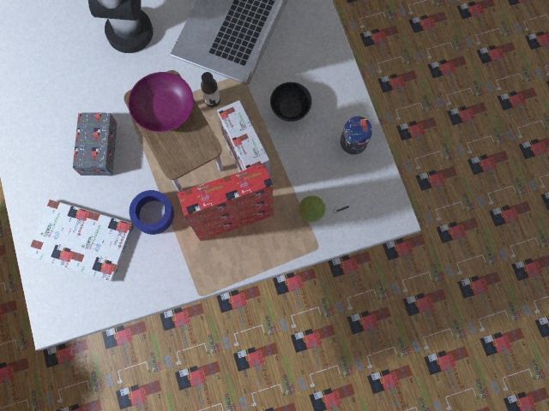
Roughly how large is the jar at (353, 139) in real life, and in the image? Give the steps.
Physical size ≈ 10.8 cm
Endpoints: (348, 153), (363, 117)
Apparent size = sqrt((363 - 348)^2 + (153 - 117)^2) = 39 px
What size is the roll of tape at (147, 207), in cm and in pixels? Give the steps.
Physical size ≈ 11.6 cm
Endpoints: (136, 196), (167, 227)
Apparent size = sqrt((167 - 136)^2 + (227 - 196)^2) = 44 px
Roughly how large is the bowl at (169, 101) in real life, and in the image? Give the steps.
Physical size ≈ 15.7 cm
Endpoints: (128, 101), (193, 101)
Apparent size = 193 - 128 = 65 px
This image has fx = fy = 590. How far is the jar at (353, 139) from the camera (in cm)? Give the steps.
Distance from the camera = focal length * physical size / apparent size = 590 * 10.8 / 39 = 163.4 cm
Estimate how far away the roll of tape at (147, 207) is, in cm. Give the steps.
Distance from the camera = focal length * physical size / apparent size = 590 * 11.6 / 44 = 155.5 cm
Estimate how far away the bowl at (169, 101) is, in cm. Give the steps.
Distance from the camera = focal length * physical size / apparent size = 590 * 15.7 / 65 = 142.5 cm
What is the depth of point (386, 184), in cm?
159.1
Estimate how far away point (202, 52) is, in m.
1.68
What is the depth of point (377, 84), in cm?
265.7
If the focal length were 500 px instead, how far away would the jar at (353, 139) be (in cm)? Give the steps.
Distance from the camera = focal length * physical size / apparent size = 500 * 10.8 / 39 = 138.5 cm
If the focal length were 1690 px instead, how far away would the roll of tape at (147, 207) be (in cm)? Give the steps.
Distance from the camera = focal length * physical size / apparent size = 1690 * 11.6 / 44 = 445.5 cm
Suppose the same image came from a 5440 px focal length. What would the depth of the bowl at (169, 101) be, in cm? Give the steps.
Distance from the camera = focal length * physical size / apparent size = 5440 * 15.7 / 65 = 1314.0 cm
